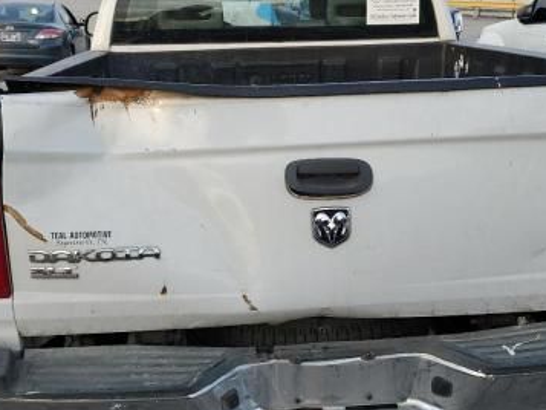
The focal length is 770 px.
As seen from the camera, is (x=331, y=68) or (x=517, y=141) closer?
(x=517, y=141)

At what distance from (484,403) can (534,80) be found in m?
0.93

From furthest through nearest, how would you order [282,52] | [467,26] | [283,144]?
1. [467,26]
2. [282,52]
3. [283,144]

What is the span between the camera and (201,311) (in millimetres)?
2220

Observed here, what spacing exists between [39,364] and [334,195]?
993mm

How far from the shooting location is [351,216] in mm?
2178

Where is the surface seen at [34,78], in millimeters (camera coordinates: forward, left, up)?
(2296, 692, 363)

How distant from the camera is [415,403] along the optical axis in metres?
2.23

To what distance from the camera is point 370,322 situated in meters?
2.45

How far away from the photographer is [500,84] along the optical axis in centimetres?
217

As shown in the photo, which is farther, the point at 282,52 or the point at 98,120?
the point at 282,52

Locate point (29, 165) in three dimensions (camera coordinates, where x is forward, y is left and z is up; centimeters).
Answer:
(213, 66, 10)

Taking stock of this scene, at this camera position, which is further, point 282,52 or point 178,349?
point 282,52

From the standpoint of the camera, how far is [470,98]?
2.16 meters

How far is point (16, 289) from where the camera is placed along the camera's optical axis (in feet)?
7.29

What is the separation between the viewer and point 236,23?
4290 millimetres

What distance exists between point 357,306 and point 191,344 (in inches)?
21.5

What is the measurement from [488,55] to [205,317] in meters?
2.08

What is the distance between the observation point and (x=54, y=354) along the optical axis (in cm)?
227

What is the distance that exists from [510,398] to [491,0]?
35143 mm

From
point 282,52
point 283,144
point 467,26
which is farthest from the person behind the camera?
point 467,26

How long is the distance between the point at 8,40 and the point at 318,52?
37.4 ft

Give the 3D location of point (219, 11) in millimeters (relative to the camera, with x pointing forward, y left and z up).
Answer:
(4295, 289, 1046)
